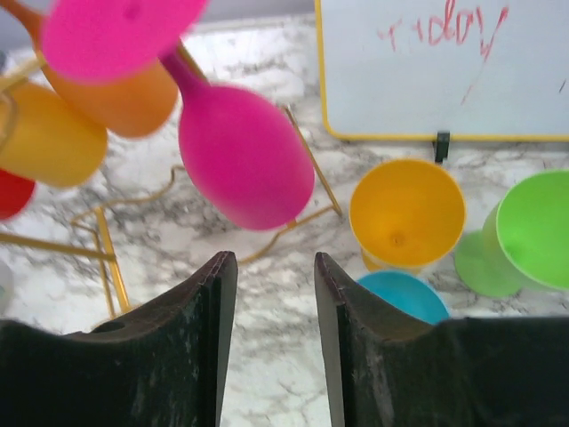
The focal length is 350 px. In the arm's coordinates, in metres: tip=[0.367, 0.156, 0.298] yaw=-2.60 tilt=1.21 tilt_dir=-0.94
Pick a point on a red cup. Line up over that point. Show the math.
Red cup: at (16, 190)
Spot straight below the gripper: (342, 307)
Offset right in the picture ≈ -0.278 m
Offset up in the picture ≈ 0.102 m
Picture right, in the arm's axes = (cos(yaw), sin(yaw)) = (cos(-2.60), sin(-2.60)) = (-0.857, -0.516)
Picture up, in the arm's axes = (-sin(yaw), cos(yaw)) = (0.516, -0.857)
Move = offset right × picture right + offset up × picture up = -0.278 × (-0.857, -0.516) + 0.102 × (0.516, -0.857) = (0.291, 0.056) m
Target = tip + move = (0.367, 0.156) + (0.291, 0.056) = (0.658, 0.212) m
Length of the move = √(0.291² + 0.056²) = 0.296 m
Lined up before the move (within 0.02 m)? 0.296 ≥ 0.02, so no
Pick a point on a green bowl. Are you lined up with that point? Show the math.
Green bowl: at (518, 251)
Spot straight below the gripper: (342, 307)
Offset right in the picture ≈ 0.160 m
Offset up in the picture ≈ 0.032 m
Picture right, in the arm's axes = (cos(yaw), sin(yaw)) = (cos(-2.60), sin(-2.60)) = (-0.857, -0.516)
Picture up, in the arm's axes = (-sin(yaw), cos(yaw)) = (0.516, -0.857)
Move = offset right × picture right + offset up × picture up = 0.160 × (-0.857, -0.516) + 0.032 × (0.516, -0.857) = (-0.121, -0.110) m
Target = tip + move = (0.367, 0.156) + (-0.121, -0.110) = (0.246, 0.046) m
Length of the move = √((-0.121)² + (-0.110)²) = 0.164 m
Lined up (within 0.02 m)? 0.164 ≥ 0.02, so no
